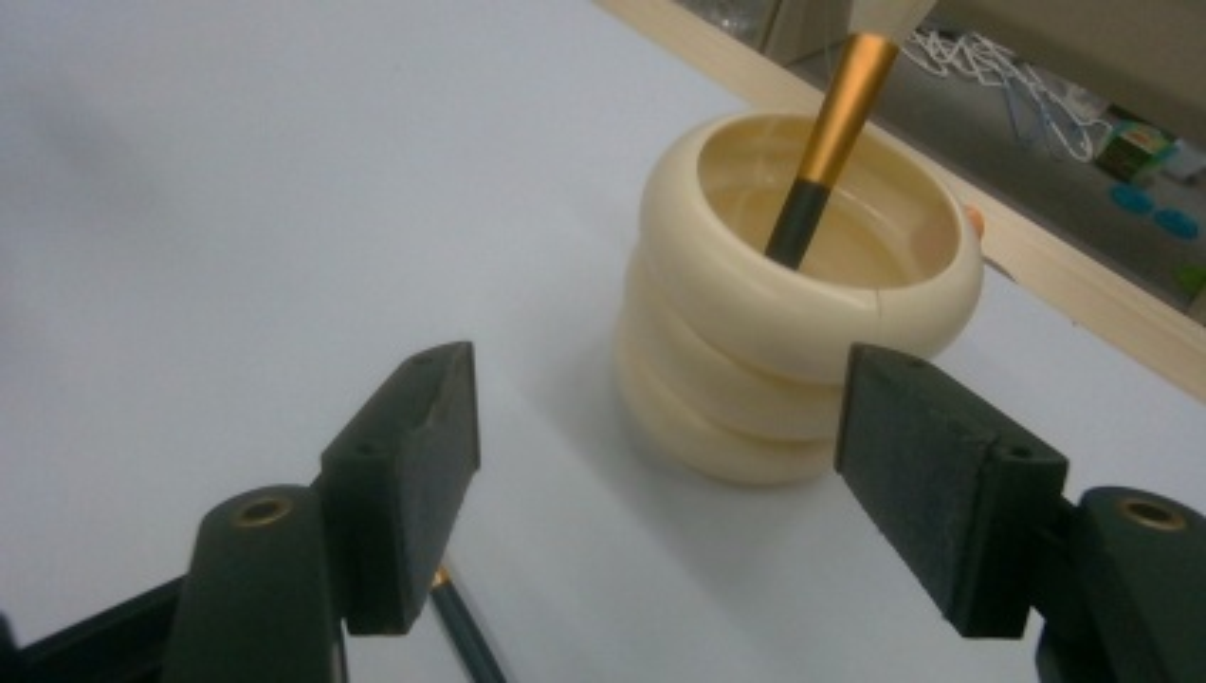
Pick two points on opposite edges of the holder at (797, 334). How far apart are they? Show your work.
Physical size ≈ 13.1 cm
Edges: (640, 422), (905, 145)
Size in pixels = sqrt((905 - 640)^2 + (422 - 145)^2) = 383 px
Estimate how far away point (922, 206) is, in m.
0.201
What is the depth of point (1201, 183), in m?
1.816
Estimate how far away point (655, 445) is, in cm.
23.7
